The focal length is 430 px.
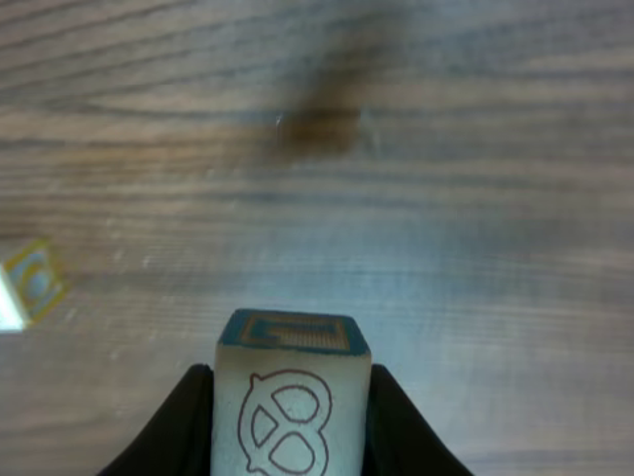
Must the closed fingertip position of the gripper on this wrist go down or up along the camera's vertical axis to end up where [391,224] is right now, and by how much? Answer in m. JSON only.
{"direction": "up", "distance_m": 0.039}

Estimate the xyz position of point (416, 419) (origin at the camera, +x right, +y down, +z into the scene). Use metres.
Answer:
(0.016, 0.029, 0.070)

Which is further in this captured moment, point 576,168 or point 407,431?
point 576,168

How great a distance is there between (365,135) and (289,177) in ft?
0.101

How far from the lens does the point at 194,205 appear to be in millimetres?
165

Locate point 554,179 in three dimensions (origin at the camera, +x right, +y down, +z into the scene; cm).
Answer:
(7.9, -2.0, 15.2)

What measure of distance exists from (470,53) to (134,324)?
17.5 centimetres

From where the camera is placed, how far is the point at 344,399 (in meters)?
0.079

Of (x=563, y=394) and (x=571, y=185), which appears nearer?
(x=571, y=185)

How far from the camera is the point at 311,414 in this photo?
0.079 metres

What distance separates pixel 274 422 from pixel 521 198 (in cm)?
12.0

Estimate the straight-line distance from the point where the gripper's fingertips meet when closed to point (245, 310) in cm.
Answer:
1.9

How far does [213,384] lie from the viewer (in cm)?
8.0

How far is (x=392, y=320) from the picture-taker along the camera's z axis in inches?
7.17

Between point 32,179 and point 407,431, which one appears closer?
point 407,431

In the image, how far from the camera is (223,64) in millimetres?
142

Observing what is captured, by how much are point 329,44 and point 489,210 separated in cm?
8.0

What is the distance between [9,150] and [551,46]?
195 mm

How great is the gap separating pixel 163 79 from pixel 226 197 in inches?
1.86

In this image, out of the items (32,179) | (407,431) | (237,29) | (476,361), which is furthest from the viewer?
(476,361)

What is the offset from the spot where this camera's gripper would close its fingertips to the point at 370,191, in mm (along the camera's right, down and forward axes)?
(29, -51, 63)

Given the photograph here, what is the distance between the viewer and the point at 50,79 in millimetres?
147

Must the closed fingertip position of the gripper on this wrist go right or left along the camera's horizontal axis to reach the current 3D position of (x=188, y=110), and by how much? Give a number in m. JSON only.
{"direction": "left", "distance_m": 0.036}

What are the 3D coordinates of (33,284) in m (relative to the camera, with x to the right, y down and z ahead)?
(-0.118, 0.020, 0.167)

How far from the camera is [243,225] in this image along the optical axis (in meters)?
0.168

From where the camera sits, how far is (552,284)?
0.556 feet

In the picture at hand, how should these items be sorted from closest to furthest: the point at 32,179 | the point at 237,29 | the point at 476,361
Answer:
1. the point at 237,29
2. the point at 32,179
3. the point at 476,361
